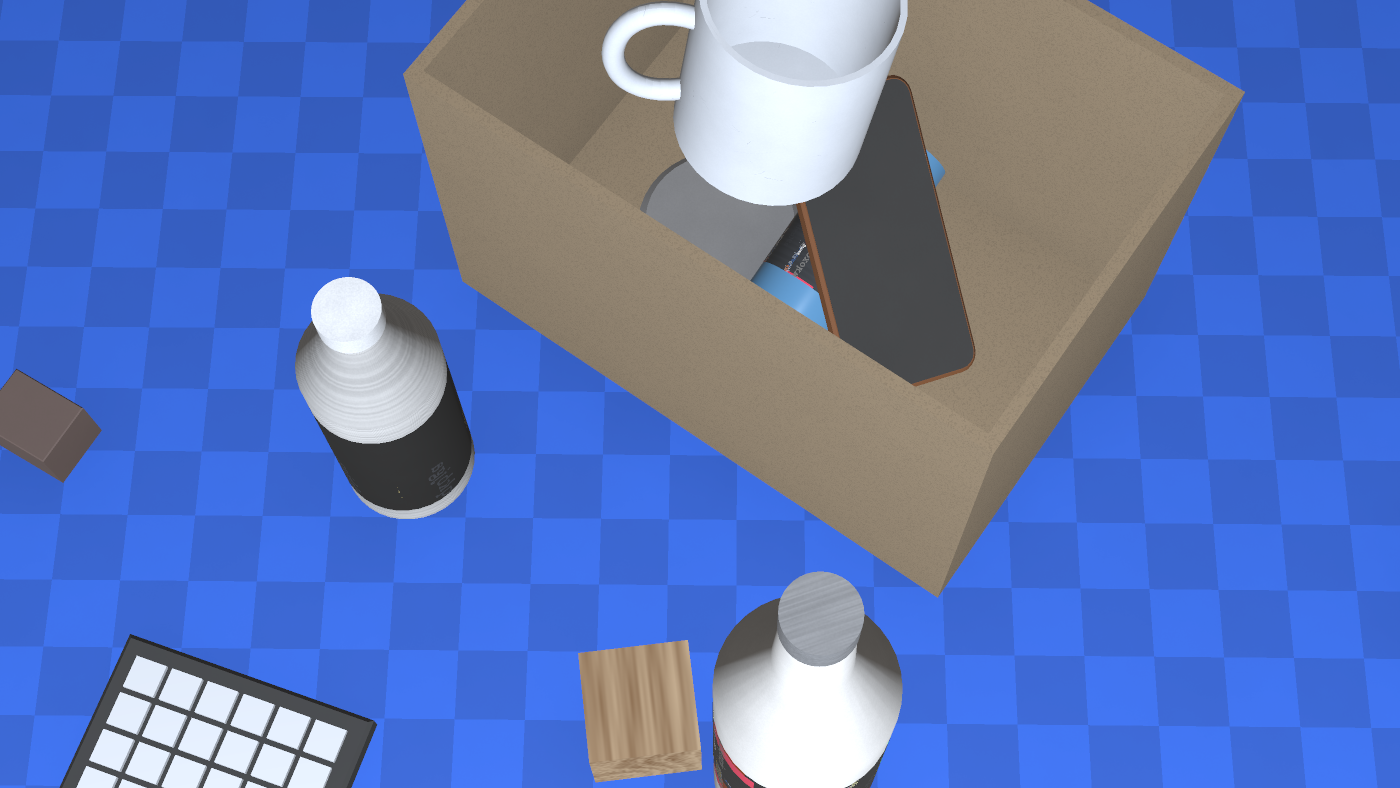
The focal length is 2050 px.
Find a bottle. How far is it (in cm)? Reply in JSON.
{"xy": [805, 692], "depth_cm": 76.0}
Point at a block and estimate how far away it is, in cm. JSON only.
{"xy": [44, 426], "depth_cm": 102.3}
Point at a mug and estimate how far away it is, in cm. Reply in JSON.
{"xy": [761, 110], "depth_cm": 85.7}
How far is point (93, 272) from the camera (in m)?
1.09
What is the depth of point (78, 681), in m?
1.01
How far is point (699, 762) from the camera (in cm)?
97.6
